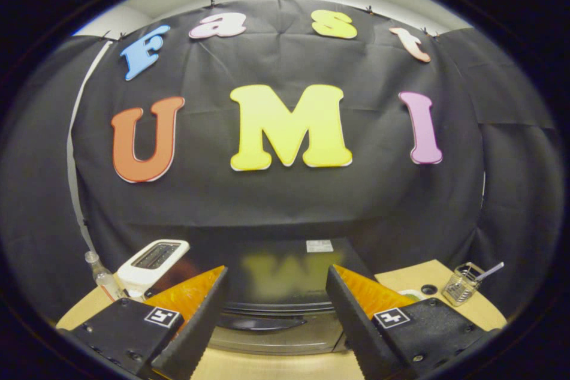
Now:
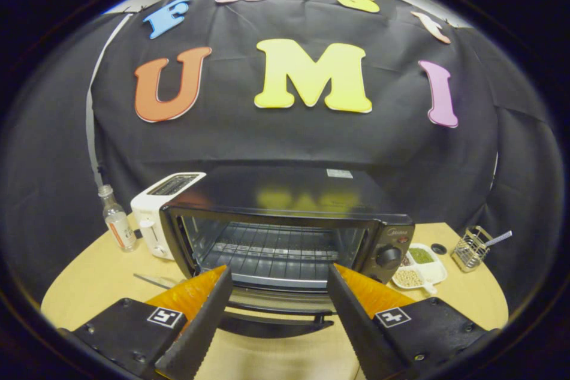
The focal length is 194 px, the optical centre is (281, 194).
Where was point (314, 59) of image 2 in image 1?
[290, 108]
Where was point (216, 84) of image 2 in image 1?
[191, 141]
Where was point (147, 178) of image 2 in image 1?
[132, 239]
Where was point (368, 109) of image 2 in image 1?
[349, 161]
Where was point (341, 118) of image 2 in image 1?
[321, 174]
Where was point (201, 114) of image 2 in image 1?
[179, 176]
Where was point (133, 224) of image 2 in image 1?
[122, 286]
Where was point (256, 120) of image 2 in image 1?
[234, 183]
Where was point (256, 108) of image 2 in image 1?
[233, 171]
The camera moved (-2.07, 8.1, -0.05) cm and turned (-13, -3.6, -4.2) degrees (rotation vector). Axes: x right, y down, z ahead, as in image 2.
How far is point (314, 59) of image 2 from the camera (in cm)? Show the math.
Match in image 1: (290, 108)
Lens distortion: too large to triangulate
Estimated depth: about 43.2 cm
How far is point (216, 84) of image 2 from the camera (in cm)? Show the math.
Match in image 1: (191, 141)
Lens distortion: too large to triangulate
Estimated depth: about 46.3 cm
